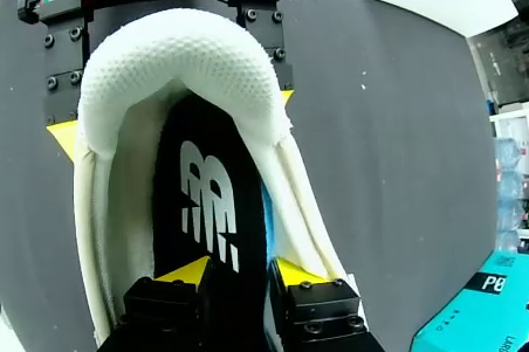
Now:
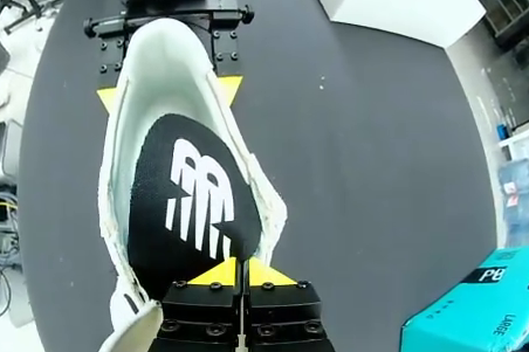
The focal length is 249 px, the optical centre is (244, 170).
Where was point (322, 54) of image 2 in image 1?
[357, 38]
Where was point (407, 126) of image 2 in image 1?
[438, 131]
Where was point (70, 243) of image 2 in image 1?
[59, 306]
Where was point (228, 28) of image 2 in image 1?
[267, 5]
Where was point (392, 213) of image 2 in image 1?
[418, 232]
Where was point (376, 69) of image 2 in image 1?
[410, 61]
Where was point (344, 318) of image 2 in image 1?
hidden
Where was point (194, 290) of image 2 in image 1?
on the gripper
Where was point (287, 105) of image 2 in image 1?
[323, 110]
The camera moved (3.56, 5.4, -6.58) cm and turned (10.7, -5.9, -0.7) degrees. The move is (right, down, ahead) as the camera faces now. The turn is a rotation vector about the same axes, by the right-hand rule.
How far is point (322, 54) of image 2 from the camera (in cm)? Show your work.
Match in image 1: (357, 38)
Lens distortion: too large to triangulate
Depth ≈ 27.0 cm
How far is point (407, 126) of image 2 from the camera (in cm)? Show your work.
Match in image 1: (438, 131)
Lens distortion: too large to triangulate
Depth ≈ 26.7 cm
